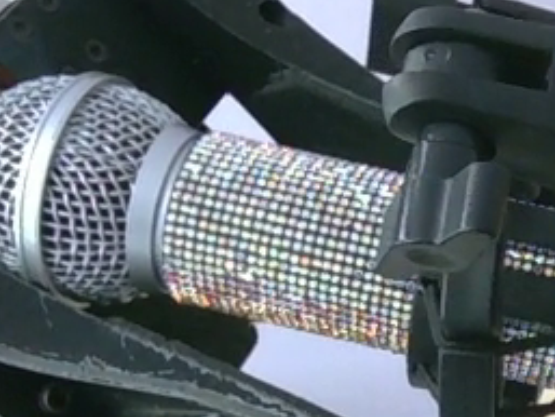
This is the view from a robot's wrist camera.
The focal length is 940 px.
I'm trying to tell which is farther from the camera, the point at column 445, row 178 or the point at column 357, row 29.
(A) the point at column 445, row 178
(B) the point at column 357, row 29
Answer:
(B) the point at column 357, row 29
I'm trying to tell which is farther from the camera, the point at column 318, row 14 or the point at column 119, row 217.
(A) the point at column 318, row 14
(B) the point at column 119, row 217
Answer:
(A) the point at column 318, row 14
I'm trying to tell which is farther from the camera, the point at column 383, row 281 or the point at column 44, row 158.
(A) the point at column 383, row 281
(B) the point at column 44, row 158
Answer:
(B) the point at column 44, row 158
